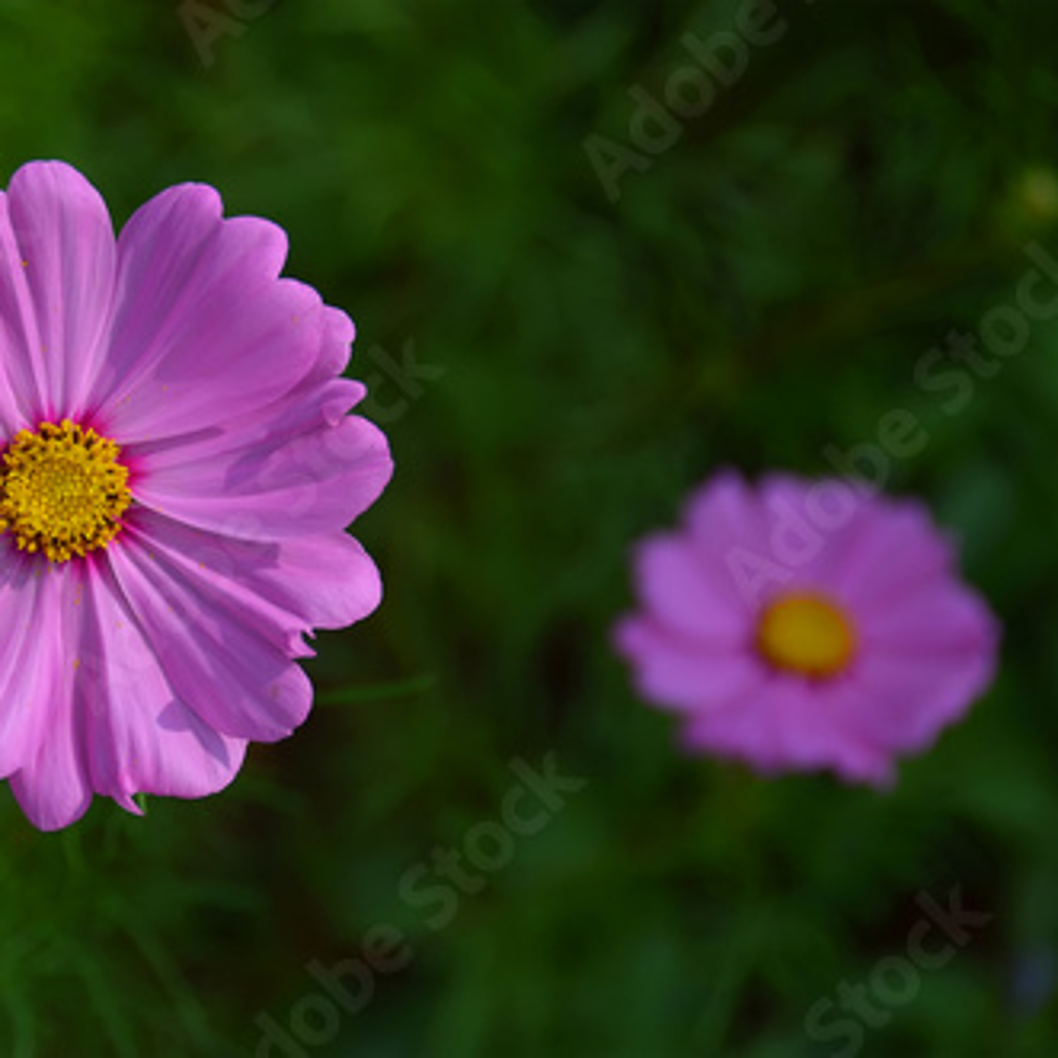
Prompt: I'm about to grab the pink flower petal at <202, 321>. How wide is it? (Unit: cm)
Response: 2

